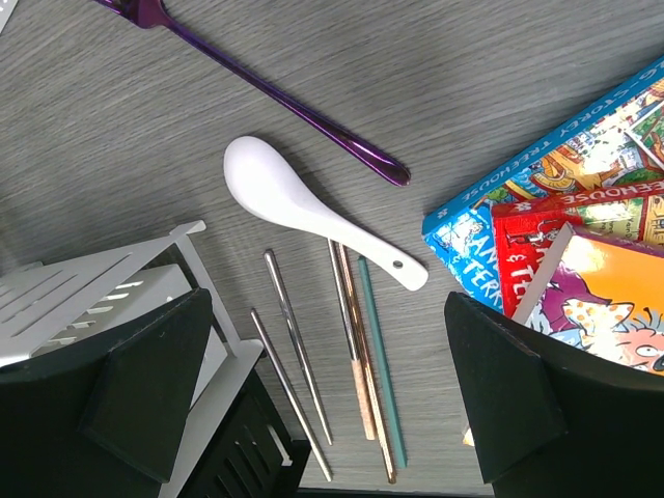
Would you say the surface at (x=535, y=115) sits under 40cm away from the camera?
Yes

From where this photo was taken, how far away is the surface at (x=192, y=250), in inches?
From the lens, the surface at (x=192, y=250) is about 10.9in away.

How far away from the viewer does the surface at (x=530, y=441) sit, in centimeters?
In this image, the depth of the surface at (x=530, y=441) is roughly 8.5cm.

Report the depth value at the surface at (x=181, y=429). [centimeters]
Relative to the camera, the surface at (x=181, y=429) sits at a depth of 12.2cm.

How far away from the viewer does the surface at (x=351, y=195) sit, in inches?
Measured from the camera, the surface at (x=351, y=195) is 9.1in away.

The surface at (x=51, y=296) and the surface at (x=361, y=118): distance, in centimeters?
The straight-line distance between the surface at (x=51, y=296) and the surface at (x=361, y=118) is 19.3cm.

